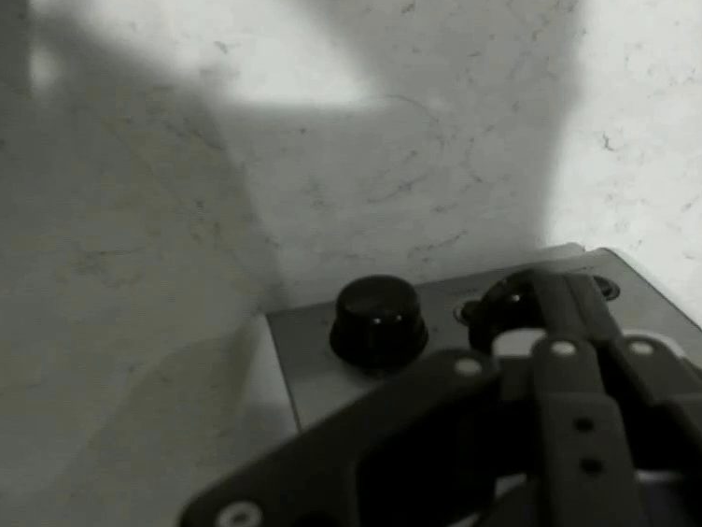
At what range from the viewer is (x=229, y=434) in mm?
280

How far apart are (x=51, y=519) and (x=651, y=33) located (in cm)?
28.8

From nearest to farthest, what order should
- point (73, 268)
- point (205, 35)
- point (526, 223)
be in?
point (205, 35) < point (73, 268) < point (526, 223)

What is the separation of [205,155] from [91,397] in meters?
0.10

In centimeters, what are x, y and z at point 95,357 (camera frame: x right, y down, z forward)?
(-8.6, 3.2, 24.6)

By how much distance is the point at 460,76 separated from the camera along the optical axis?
227 mm

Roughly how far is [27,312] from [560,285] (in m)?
0.17

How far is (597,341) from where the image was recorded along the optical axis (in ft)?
0.43

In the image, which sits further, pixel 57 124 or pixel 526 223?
pixel 526 223

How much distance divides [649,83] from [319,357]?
161 millimetres

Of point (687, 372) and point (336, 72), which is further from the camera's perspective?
point (336, 72)

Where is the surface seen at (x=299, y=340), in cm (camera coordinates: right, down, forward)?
(-1.5, 2.3, 21.2)

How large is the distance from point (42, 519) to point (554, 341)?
0.23 m

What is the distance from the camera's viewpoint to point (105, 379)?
25.2cm

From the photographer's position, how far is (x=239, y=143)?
220 millimetres

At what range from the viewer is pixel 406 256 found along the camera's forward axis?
0.26 meters

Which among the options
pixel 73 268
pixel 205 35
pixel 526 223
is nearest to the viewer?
pixel 205 35

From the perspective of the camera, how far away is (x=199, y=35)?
0.658 feet

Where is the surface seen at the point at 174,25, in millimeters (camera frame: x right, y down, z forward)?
(-49, -67, 197)

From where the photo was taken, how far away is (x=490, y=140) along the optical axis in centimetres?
24.3

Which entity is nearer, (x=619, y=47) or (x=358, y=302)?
(x=358, y=302)

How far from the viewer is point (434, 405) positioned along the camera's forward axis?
109 millimetres
